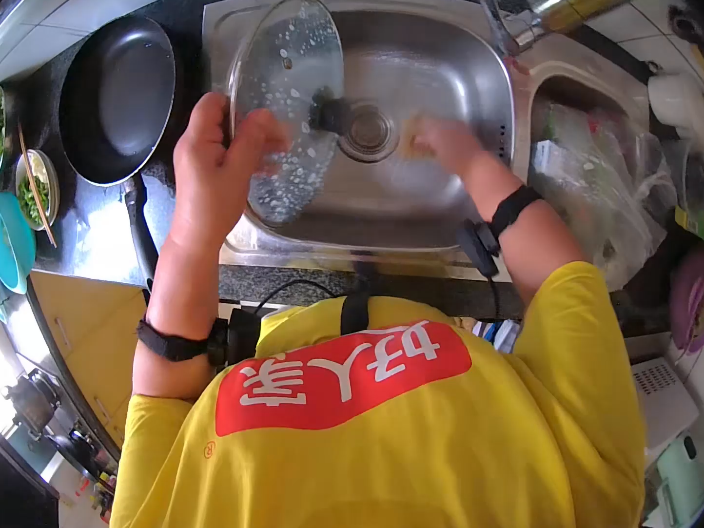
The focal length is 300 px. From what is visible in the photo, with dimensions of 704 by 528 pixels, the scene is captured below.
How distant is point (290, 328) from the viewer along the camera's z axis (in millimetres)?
324

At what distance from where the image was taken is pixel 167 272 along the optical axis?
0.20m

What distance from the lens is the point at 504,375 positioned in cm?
17.1

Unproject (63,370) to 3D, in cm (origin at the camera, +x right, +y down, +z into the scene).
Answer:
(-103.2, 39.4, 65.5)

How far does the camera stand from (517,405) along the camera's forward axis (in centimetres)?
14.9

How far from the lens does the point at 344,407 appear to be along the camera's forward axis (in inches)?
7.68

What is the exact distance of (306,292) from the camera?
1.430ft

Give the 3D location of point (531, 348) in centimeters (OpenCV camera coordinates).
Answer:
(14.5, 6.5, 20.2)

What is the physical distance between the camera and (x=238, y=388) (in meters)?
0.20

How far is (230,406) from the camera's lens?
0.19 meters

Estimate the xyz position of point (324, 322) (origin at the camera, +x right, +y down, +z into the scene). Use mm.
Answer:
(-29, 62, 315)

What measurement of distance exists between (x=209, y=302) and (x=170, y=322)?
40 millimetres

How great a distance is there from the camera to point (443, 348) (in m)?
0.20
